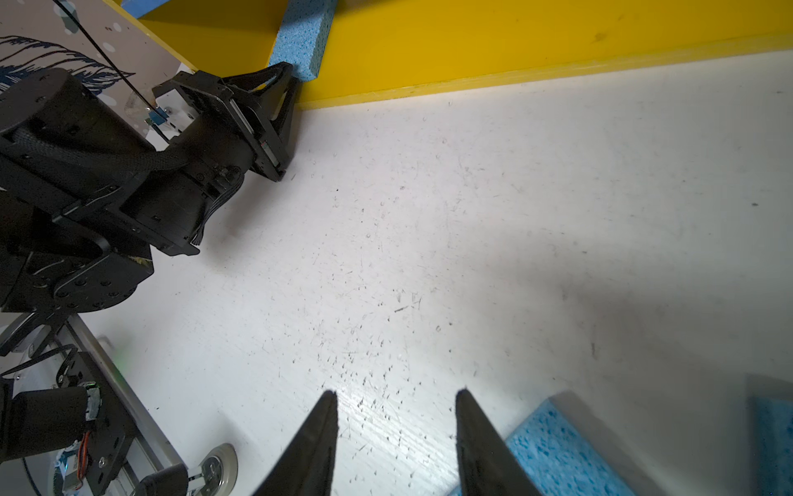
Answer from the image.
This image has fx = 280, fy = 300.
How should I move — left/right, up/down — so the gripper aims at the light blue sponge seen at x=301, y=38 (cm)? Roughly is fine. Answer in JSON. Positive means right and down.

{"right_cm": -10, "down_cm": -14}

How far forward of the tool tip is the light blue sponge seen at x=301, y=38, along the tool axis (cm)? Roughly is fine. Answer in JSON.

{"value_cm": 33}

